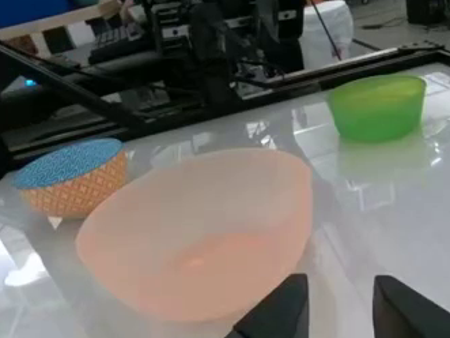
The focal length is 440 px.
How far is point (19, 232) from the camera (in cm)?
50.9
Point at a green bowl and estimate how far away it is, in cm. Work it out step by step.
Pixel: (382, 120)
Edge pixels: (329, 108), (422, 108)
Apparent size = 422 - 329 = 93 px
True size ≈ 11.0 cm
Depth = focal length × true size / apparent size = 440 × 11.0 / 93 = 52.0 cm
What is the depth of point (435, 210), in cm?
38.6
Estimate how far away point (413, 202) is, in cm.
40.3
